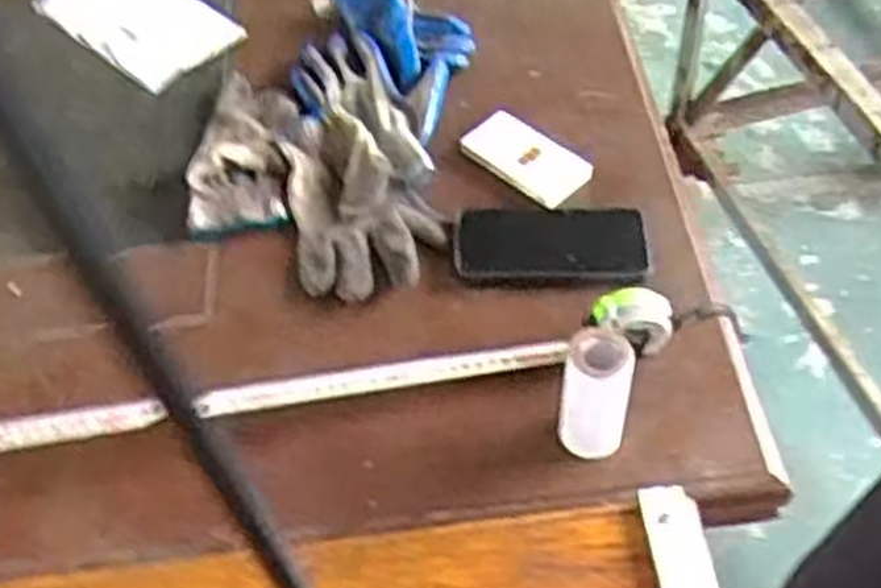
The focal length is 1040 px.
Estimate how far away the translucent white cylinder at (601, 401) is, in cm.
70.6
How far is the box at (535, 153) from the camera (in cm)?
91.9
